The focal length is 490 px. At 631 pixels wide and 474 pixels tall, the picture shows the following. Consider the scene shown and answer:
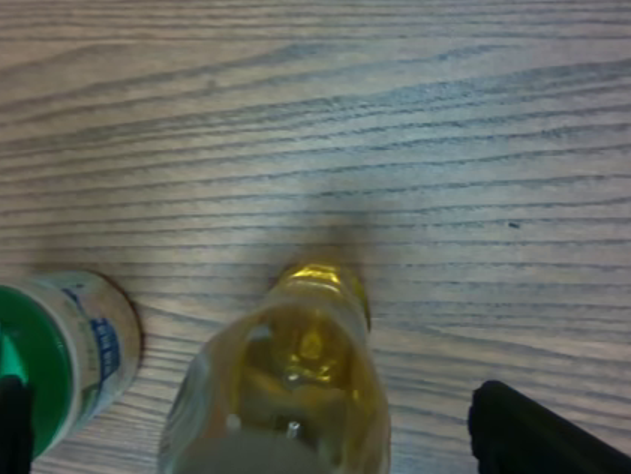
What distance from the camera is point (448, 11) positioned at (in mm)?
209

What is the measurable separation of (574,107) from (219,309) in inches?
6.77

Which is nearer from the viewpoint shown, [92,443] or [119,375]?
[119,375]

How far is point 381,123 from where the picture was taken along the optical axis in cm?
21.2

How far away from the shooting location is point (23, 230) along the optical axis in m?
0.225

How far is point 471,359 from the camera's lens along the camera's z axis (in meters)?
0.213

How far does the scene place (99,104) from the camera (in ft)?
0.724

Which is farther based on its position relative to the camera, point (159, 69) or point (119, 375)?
point (159, 69)

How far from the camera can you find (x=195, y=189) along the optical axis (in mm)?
219

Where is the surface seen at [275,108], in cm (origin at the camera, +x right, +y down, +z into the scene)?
(-1.8, -5.7, 21.5)

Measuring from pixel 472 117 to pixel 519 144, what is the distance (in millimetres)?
22

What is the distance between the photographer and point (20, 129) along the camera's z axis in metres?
0.224

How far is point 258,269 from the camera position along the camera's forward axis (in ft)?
0.714

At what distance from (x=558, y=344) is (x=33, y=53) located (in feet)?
0.893

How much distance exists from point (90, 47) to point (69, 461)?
201 mm

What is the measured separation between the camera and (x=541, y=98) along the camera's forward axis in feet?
0.682

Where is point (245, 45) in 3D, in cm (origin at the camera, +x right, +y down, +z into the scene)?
(-3.2, -8.6, 21.5)

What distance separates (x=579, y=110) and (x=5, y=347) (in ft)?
0.748

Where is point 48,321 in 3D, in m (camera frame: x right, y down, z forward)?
(-0.092, 0.029, 0.158)

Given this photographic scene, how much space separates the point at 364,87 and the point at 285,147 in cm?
4.3
